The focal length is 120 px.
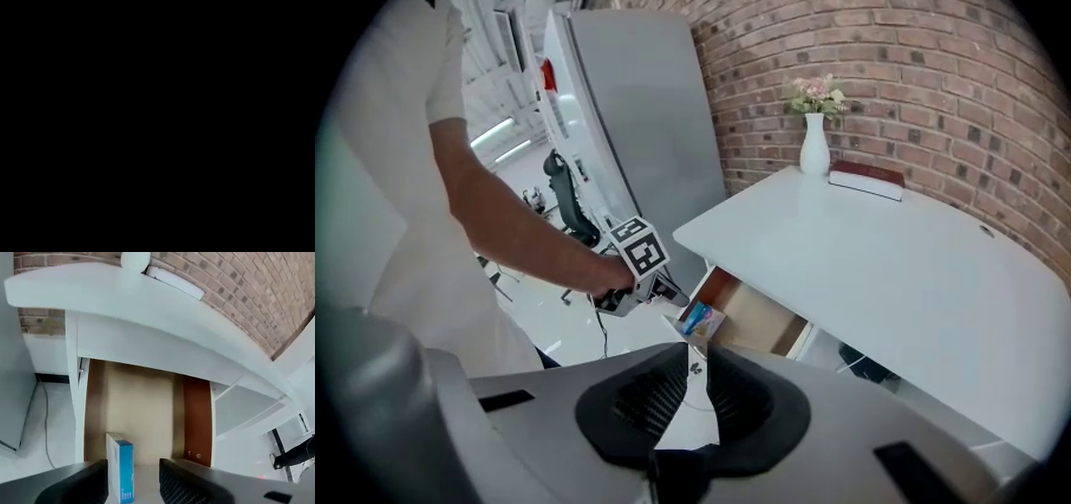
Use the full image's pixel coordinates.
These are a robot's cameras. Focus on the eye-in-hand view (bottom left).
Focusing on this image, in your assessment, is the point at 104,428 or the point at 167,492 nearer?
the point at 167,492

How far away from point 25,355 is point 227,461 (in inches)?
75.38

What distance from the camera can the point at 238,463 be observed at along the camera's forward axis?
1135 mm

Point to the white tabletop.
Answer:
(117, 292)

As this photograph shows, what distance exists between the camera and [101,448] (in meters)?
0.242

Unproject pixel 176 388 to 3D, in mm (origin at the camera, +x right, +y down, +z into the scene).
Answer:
(59, 32, 396)

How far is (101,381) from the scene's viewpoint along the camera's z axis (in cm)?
29.2

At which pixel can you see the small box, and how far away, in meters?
(120,471), 0.137 meters

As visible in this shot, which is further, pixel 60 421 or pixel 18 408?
pixel 60 421

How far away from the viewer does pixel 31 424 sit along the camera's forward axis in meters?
0.512

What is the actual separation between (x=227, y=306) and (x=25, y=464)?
1609mm

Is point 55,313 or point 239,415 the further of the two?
point 239,415

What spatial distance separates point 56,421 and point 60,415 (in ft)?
0.172

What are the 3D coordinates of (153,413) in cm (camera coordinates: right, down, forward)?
(-0.9, 9.7, 33.7)

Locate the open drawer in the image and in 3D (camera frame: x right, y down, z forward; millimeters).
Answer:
[142, 396], at (-41, 50, 335)

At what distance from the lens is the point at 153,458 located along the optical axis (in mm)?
294

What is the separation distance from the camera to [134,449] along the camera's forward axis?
278 millimetres

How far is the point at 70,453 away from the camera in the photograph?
1.775 ft

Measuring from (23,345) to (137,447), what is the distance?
0.823 m

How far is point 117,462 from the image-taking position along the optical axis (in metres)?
0.147
